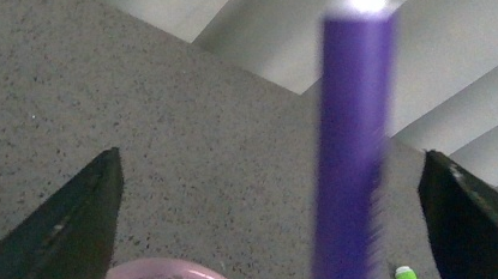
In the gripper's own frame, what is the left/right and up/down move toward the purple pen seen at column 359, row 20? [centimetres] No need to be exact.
right: 2, up: 3
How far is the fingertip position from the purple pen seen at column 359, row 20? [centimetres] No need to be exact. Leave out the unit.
4
